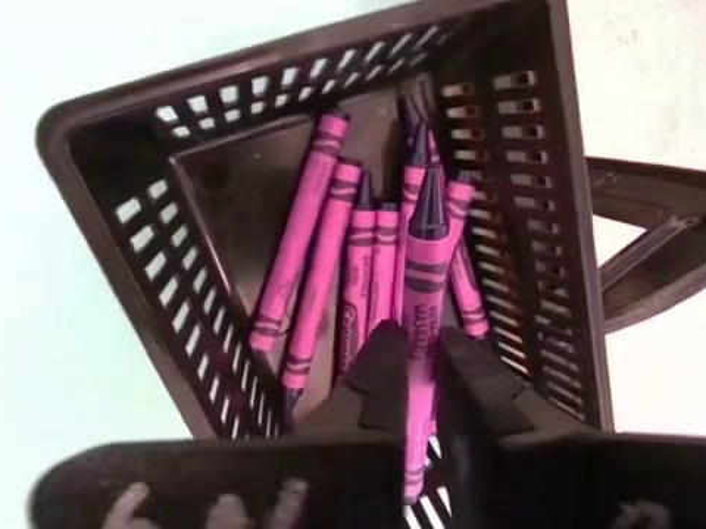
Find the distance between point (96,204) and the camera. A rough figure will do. 0.09 meters or so.
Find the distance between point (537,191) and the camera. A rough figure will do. 0.13 meters or so.
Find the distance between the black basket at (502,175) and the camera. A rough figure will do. 0.14 meters or so.
